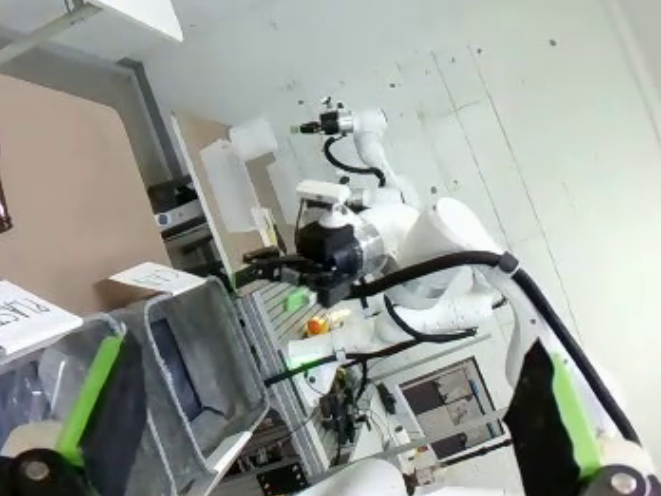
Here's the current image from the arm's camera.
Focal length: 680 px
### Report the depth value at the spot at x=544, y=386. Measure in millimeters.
~125mm.

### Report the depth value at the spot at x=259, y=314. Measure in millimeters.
~1564mm.

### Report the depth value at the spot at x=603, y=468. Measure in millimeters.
~97mm.

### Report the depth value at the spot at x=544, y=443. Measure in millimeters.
~121mm.

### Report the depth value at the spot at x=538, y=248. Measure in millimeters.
~2858mm.

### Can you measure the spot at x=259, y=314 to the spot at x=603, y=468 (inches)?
~58in.

